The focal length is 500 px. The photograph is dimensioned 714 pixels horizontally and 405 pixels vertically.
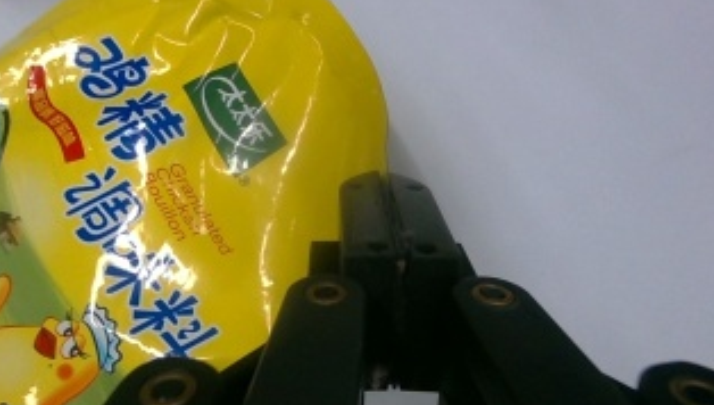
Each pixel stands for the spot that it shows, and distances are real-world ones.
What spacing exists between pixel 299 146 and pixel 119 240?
5.7 centimetres

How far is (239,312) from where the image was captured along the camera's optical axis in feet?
0.44

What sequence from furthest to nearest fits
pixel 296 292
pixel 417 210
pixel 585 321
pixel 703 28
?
1. pixel 703 28
2. pixel 585 321
3. pixel 417 210
4. pixel 296 292

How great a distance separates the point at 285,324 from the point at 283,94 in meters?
0.08

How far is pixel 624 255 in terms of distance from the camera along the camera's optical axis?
21.8 centimetres

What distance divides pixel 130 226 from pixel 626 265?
197mm

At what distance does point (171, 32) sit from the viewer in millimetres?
150

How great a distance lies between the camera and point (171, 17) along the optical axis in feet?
0.50

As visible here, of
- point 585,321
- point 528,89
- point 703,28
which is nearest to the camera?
point 585,321

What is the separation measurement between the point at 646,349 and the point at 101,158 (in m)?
0.22

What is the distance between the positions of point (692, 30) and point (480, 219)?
16.5 cm

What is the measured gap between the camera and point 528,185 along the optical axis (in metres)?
0.22

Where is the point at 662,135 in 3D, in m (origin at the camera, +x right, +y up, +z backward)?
(0.145, 0.032, -0.240)

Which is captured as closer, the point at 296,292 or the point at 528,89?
the point at 296,292

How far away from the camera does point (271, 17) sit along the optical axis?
0.15 metres

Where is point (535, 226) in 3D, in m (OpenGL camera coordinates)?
(0.075, -0.010, -0.214)

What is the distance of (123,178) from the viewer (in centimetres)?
13.6

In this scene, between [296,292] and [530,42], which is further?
[530,42]

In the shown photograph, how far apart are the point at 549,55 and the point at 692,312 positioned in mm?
130

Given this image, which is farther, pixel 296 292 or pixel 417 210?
pixel 417 210

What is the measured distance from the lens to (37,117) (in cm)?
14.2

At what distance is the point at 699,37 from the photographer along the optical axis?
0.26m

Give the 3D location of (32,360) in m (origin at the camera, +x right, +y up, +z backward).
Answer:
(-0.088, -0.043, -0.130)
